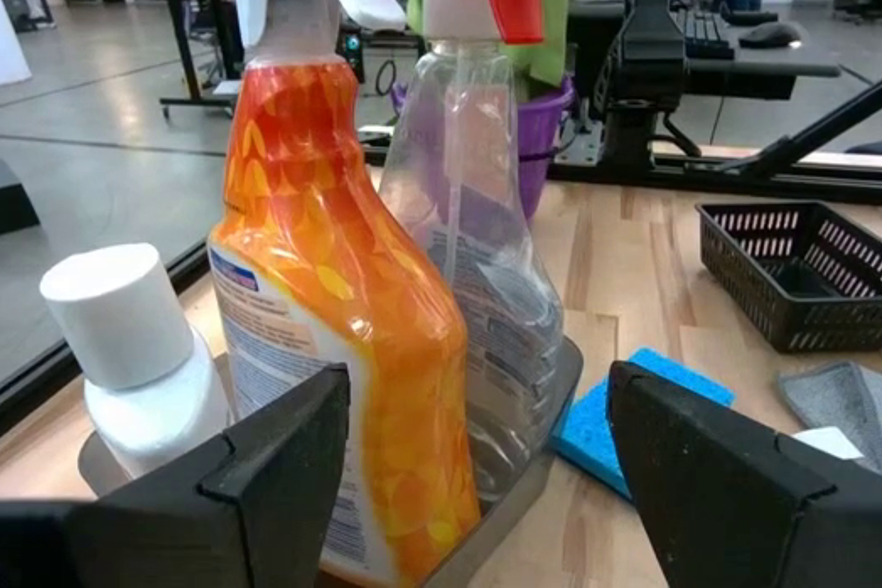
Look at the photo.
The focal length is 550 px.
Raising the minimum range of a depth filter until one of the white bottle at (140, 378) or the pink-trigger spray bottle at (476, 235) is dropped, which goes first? The white bottle
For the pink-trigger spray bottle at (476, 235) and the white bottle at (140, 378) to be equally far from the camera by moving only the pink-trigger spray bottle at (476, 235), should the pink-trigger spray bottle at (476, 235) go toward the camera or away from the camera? Toward the camera
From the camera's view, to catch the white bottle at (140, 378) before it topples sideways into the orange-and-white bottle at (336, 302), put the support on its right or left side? Right
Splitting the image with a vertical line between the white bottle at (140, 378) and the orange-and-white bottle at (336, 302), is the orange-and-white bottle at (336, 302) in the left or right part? Right
